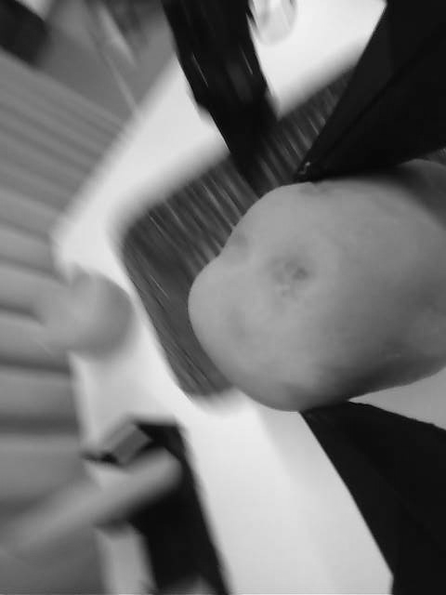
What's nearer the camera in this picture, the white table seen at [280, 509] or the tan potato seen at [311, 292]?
the tan potato
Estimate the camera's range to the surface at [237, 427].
roughly 51.7 centimeters
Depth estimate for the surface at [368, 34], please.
roughly 53.7 centimeters
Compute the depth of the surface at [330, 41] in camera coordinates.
roughly 57.7 centimeters
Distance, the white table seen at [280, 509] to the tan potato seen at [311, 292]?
roughly 42.3 centimeters
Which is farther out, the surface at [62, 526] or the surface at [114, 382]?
the surface at [114, 382]
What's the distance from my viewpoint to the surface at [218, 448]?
roughly 52.9 centimeters
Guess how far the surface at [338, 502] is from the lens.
roughly 41.0 centimeters
